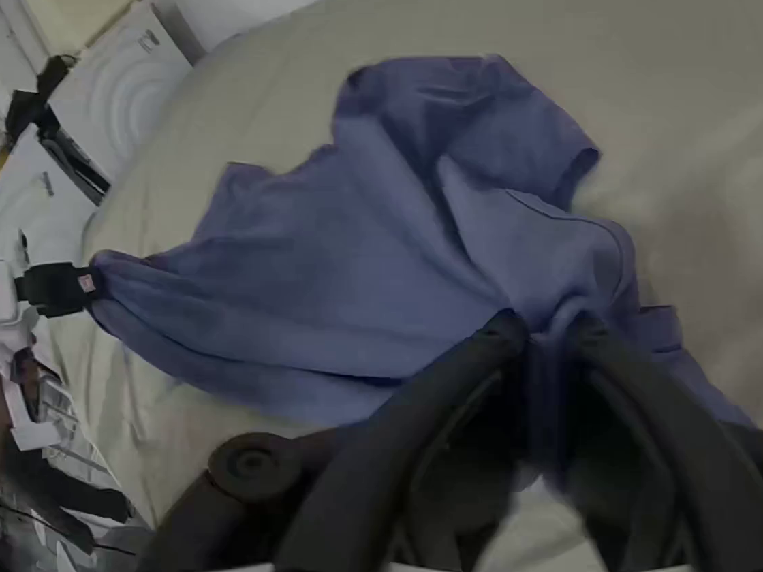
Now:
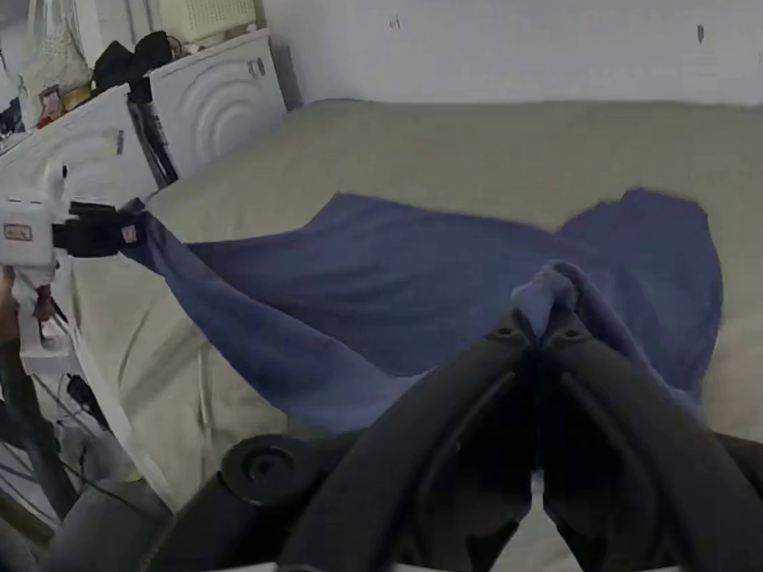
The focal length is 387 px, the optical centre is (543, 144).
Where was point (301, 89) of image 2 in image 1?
[199, 39]
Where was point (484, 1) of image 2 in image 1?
out of view
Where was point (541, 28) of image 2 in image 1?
out of view
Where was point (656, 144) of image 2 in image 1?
out of view
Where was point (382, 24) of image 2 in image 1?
out of view
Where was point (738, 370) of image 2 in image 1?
[719, 210]
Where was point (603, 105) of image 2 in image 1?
out of view
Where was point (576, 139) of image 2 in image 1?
out of view
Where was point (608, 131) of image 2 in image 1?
out of view
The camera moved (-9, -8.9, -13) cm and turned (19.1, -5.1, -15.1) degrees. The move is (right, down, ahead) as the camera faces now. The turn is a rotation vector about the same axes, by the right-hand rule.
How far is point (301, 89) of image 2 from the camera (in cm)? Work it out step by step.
Same point in image 1: (199, 39)
Lens distortion: too large to triangulate
Estimated depth ≈ 150.5 cm
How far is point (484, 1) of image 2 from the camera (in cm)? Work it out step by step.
Same point in image 1: out of view, so can't triangulate
Estimated depth ≈ 111.3 cm
